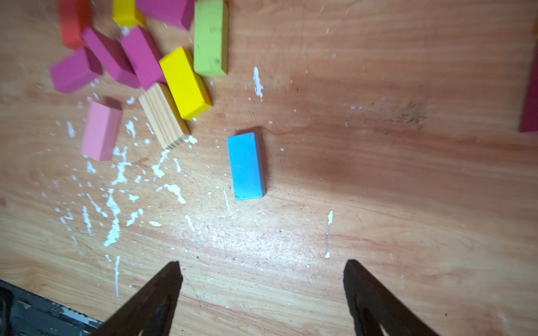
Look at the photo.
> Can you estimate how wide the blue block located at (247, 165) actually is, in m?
0.031 meters
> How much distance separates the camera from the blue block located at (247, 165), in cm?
17.9 centimeters
